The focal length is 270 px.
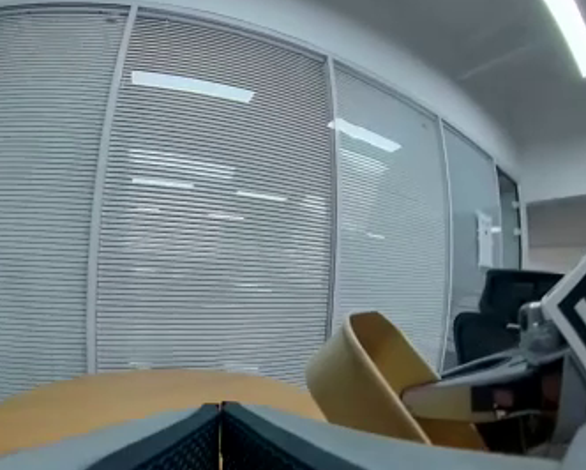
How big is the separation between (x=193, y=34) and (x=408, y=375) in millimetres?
1575

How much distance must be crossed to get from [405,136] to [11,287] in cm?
232.6

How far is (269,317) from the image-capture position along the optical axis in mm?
1159

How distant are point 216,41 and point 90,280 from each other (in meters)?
1.289

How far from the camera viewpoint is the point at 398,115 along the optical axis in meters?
1.830

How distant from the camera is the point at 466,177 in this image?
2.262m

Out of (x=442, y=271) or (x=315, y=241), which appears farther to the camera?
(x=442, y=271)

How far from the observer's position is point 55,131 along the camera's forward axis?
0.778m

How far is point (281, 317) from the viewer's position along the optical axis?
3.915 feet

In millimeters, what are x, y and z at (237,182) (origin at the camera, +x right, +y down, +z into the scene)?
(-238, -233, 1156)

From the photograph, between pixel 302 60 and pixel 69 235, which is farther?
pixel 302 60

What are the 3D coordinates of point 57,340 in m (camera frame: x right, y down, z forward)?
(-0.859, 0.375, 0.686)

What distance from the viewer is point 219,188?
43.71 inches

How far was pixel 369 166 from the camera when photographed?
1598 millimetres

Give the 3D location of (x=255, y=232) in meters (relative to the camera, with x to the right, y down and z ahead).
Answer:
(-0.165, -0.014, 1.172)

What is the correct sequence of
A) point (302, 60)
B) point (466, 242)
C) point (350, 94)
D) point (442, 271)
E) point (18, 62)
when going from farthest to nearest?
point (466, 242)
point (442, 271)
point (350, 94)
point (302, 60)
point (18, 62)

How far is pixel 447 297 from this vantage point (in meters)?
1.914

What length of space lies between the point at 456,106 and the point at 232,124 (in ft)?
7.548

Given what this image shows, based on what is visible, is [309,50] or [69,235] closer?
[69,235]

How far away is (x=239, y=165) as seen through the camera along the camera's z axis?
46.12 inches

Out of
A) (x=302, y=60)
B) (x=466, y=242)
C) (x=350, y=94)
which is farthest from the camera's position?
(x=466, y=242)

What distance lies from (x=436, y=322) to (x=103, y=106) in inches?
92.81

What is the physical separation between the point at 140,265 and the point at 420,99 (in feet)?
7.457
